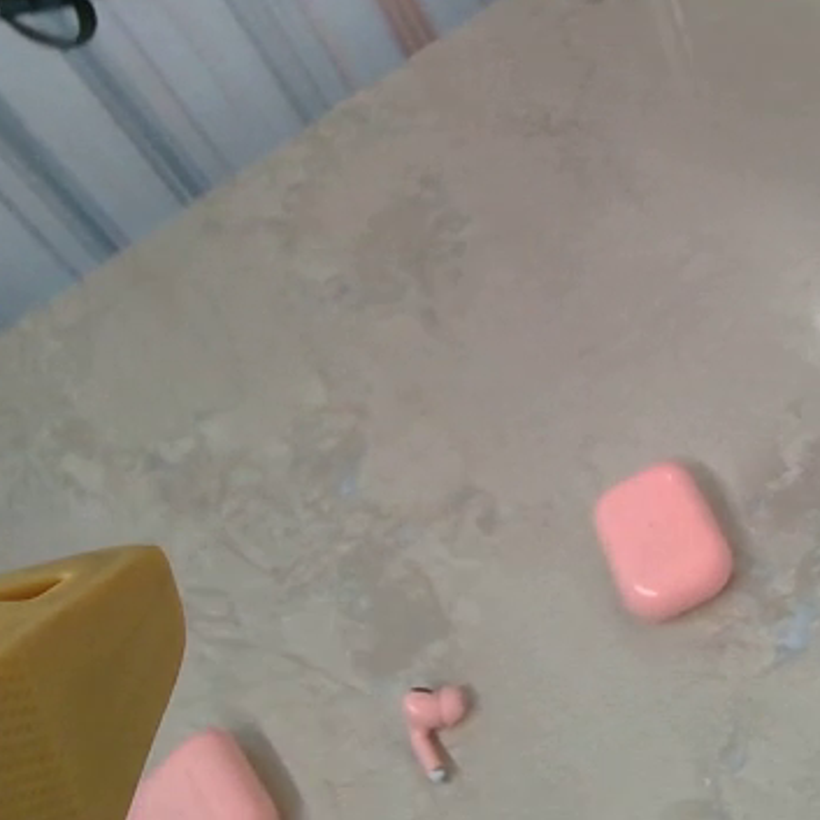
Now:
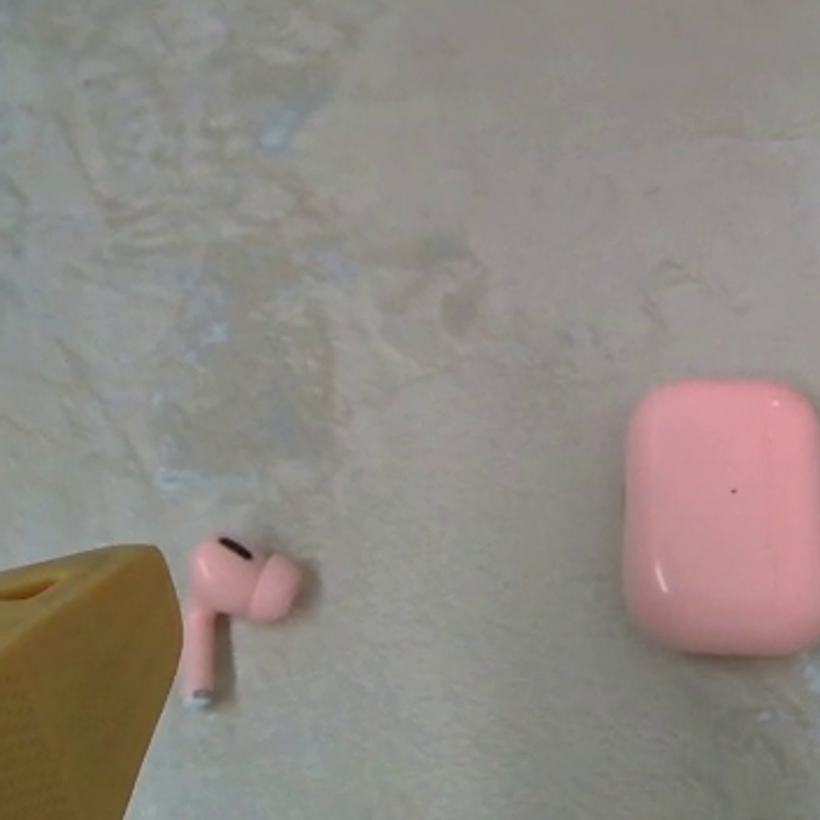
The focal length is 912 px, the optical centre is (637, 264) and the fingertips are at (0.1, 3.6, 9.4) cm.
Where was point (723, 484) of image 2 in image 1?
[645, 524]
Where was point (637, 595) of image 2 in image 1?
[633, 604]
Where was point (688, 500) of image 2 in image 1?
[633, 542]
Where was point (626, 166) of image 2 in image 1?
[543, 399]
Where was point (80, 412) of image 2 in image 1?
[311, 682]
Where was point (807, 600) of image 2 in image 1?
[712, 556]
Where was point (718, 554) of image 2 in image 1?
[658, 558]
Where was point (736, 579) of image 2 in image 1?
[670, 565]
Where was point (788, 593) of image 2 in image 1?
[701, 558]
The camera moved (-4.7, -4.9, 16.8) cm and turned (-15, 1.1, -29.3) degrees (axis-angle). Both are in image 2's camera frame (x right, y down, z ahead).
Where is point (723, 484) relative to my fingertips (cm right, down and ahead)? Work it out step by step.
Same point in image 1: (645, 524)
Lens distortion: small
With the camera's turn undone = (645, 524) rotated by (15, -1.1, 29.3) degrees = (563, 256)
Parallax in y = 256 − 484 = -228 px
Pixels from centre = 256 − 264 = -8 px
Depth = (focal length × move down − pixels from centre × move ahead) ÷ parallax = (912 × (-4.9) − (-8) × 16.8) ÷ (-228) = (-4468.8 − (-134.4)) ÷ (-228) = -4334.4 ÷ (-228) = 19.0 cm
Right of the camera = (x − centre x) × depth ÷ focal length = (723 − 637) × 19.0 ÷ 912 = 1.8 cm
Down from the camera = (y − centre y) × depth ÷ focal length = (484 − 264) × 19.0 ÷ 912 = 4.6 cm
Offset = (right, down, depth) − fingertips = (1.8, 4.6, 19.0) − (0.1, 3.6, 9.4) = (1.7, 1.0, 9.6) cm
Is that point where the fingertips would close? no
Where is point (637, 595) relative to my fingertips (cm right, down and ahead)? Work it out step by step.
Same point in image 1: (633, 604)
Lens distortion: small
With the camera's turn undone = (633, 604) rotated by (15, -1.1, 29.3) degrees = (518, 314)
Parallax in y = 314 − 595 = -281 px
Pixels from centre = 314 − 264 = 50 px
Depth = (focal length × move down − pixels from centre × move ahead) ÷ parallax = (912 × (-4.9) − 50 × 16.8) ÷ (-281) = (-4468.8 − 840) ÷ (-281) = -5308.8 ÷ (-281) = 18.9 cm
Right of the camera = (x − centre x) × depth ÷ focal length = (637 − 637) × 18.9 ÷ 912 = 0.0 cm
Down from the camera = (y − centre y) × depth ÷ focal length = (595 − 264) × 18.9 ÷ 912 = 6.9 cm
Offset = (right, down, depth) − fingertips = (0.0, 6.9, 18.9) − (0.1, 3.6, 9.4) = (-0.1, 3.3, 9.5) cm
Is that point where the fingertips would close? no
